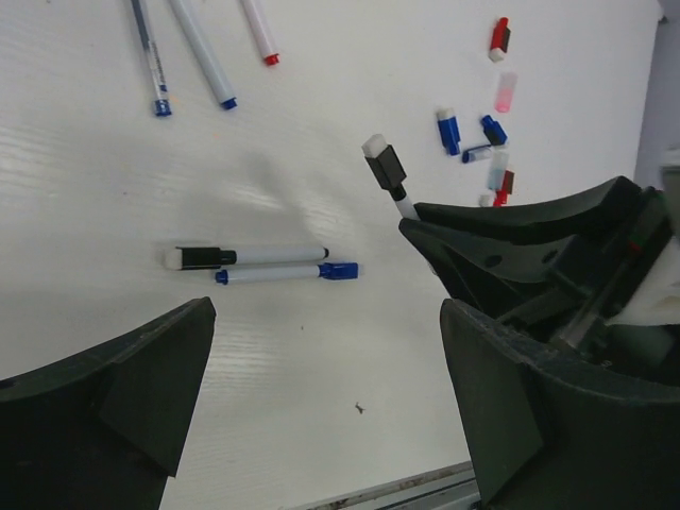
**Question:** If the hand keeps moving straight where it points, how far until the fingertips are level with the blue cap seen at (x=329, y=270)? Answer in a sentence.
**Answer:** Moving straight along its axis, the tool tip reaches the level of the blue cap seen at (x=329, y=270) after 98 millimeters.

